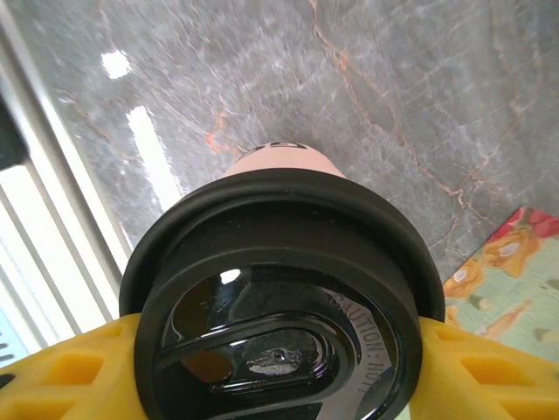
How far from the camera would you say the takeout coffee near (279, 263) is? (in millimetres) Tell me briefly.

The depth of the takeout coffee near (279, 263) is 70 millimetres.

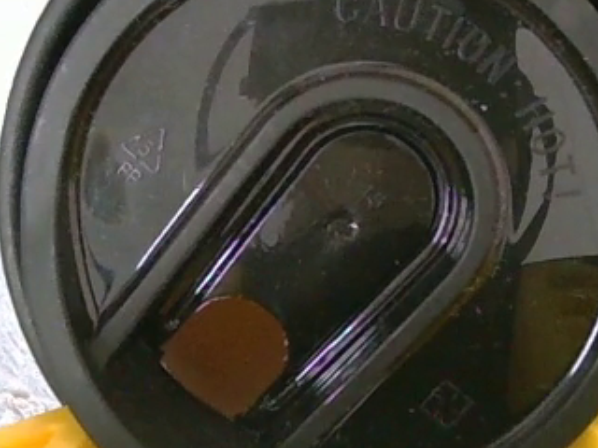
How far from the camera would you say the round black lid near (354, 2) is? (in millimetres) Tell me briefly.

The depth of the round black lid near (354, 2) is 77 millimetres.

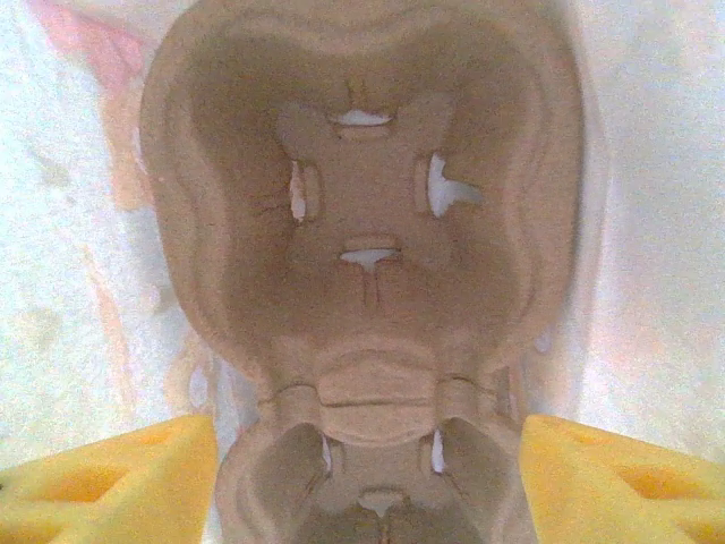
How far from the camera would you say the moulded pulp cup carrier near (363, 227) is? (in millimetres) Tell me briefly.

The depth of the moulded pulp cup carrier near (363, 227) is 158 millimetres.

